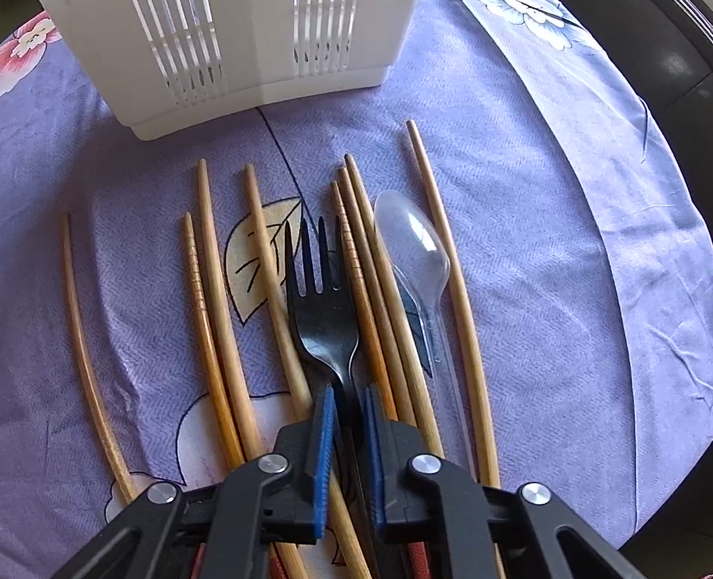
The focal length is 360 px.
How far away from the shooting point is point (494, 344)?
14.1 centimetres

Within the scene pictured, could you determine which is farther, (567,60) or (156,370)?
(567,60)

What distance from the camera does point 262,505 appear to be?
6.1 centimetres

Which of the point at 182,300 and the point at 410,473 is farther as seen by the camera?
the point at 182,300

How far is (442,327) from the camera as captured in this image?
0.459ft

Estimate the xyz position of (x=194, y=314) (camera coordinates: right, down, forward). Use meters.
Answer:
(-0.063, 0.009, 0.127)

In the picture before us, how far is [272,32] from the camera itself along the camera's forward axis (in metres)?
0.107

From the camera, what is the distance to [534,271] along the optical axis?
0.151m

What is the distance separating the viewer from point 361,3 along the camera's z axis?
103 millimetres

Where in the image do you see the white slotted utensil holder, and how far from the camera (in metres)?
(228, 17), 0.091 metres

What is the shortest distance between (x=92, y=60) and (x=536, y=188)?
205 mm

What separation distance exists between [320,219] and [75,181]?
0.130 metres

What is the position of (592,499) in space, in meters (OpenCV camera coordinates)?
(0.126, 0.107, 0.132)

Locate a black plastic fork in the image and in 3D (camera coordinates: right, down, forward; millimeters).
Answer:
[321, 312], at (-13, 9, 134)

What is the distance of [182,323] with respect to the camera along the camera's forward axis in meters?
0.127

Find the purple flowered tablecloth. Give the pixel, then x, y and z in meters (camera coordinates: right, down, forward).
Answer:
(551, 254), at (0.095, -0.018, 0.154)

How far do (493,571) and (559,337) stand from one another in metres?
0.129

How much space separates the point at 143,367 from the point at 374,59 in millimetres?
166

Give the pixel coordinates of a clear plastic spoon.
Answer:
[415, 254]

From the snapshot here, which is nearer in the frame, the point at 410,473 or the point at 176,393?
the point at 410,473

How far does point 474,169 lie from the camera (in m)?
0.158
